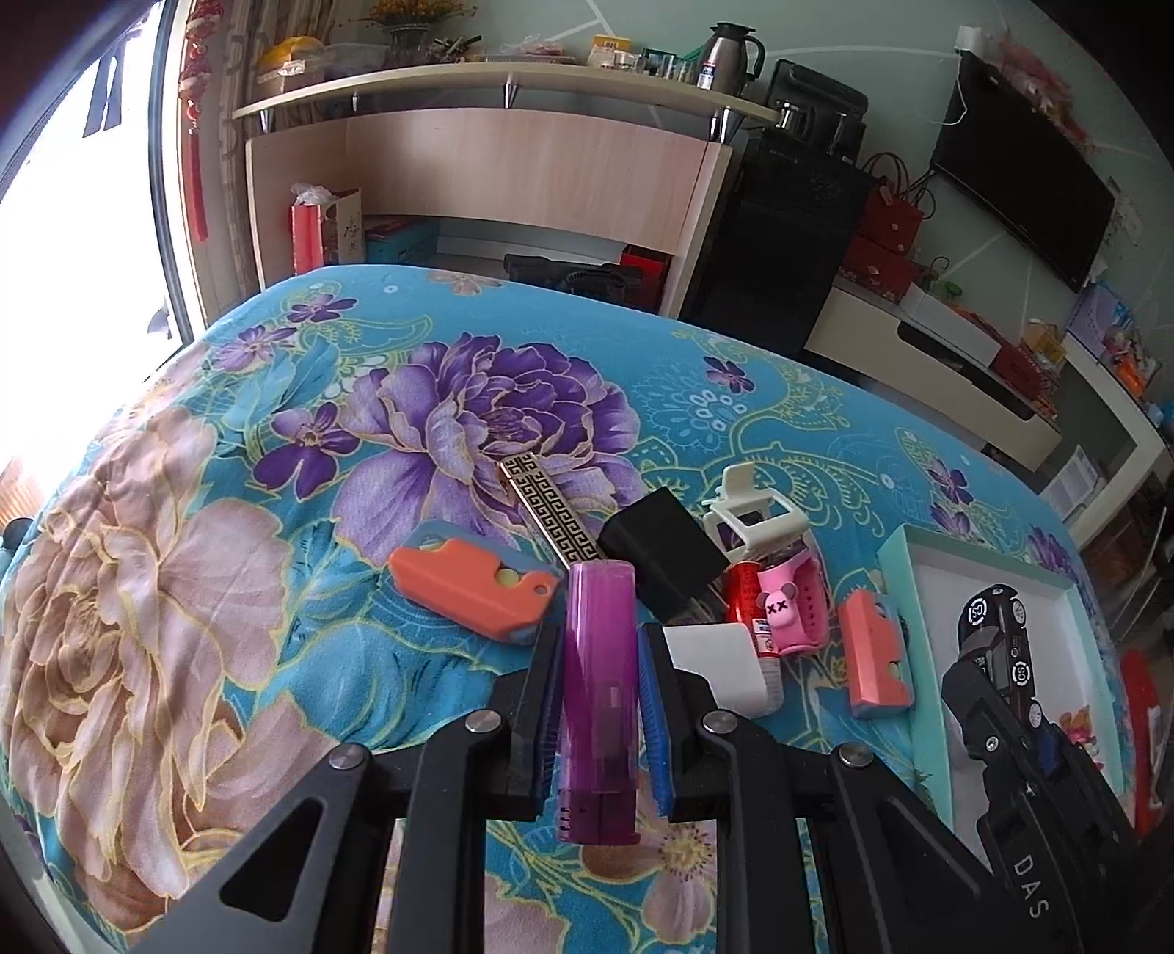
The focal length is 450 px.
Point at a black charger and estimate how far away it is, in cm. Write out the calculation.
Location: (664, 551)
Edges: (625, 507), (700, 600)
Size in the image = √((700 − 625)² + (600 − 507)²) = 119 px
Real size ≈ 5.4 cm
Depth = focal length × real size ÷ size in the image = 450 × 5.4 ÷ 119 = 20.4 cm
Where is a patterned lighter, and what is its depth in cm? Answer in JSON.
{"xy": [547, 514], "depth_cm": 21.4}
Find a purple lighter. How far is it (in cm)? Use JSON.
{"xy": [599, 682], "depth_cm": 10.5}
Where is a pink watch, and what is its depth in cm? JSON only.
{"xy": [789, 609], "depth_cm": 18.1}
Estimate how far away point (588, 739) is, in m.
0.100
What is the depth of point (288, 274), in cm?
99.9
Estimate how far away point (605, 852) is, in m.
0.133
